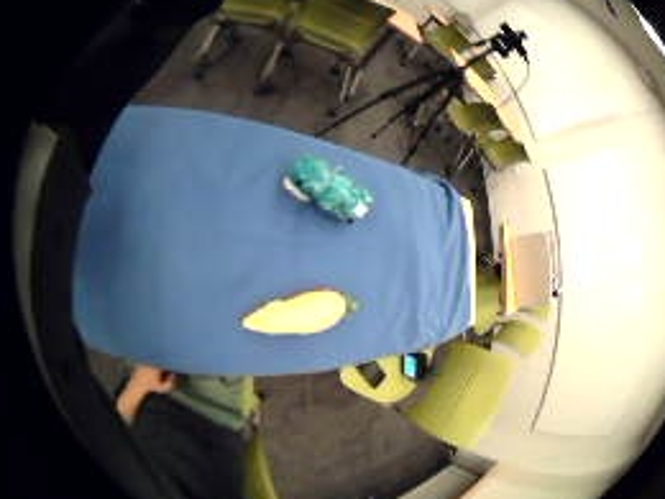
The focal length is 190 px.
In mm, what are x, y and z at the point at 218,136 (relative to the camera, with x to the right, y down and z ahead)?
(-207, -198, 289)

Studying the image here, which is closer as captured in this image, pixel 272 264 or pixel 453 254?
pixel 272 264

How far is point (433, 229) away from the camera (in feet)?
1.51

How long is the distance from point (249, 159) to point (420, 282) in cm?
43.9

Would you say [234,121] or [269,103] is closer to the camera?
[234,121]

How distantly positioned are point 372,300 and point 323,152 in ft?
1.02

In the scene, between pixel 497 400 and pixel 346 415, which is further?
pixel 346 415

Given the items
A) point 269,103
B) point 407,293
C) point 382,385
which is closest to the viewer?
point 407,293

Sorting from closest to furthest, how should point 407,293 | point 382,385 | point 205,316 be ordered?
point 205,316
point 407,293
point 382,385

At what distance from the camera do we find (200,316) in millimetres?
253

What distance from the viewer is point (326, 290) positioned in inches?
12.94

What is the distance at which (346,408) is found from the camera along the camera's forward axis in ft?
3.87

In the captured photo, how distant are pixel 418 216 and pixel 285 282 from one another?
0.35m

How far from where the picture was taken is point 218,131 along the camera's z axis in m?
0.29

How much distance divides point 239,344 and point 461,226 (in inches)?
25.03

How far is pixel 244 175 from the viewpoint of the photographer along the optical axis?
304 millimetres

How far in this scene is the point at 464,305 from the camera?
48.7 cm

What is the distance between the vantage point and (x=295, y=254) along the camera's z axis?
32.4cm

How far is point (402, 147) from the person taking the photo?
4.933 ft

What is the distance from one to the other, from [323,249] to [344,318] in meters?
0.13

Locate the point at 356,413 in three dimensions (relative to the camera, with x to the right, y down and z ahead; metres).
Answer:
(0.145, 1.276, 1.188)

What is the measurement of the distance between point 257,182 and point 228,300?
193mm

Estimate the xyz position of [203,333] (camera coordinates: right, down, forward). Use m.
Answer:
(-0.201, 0.124, 0.251)
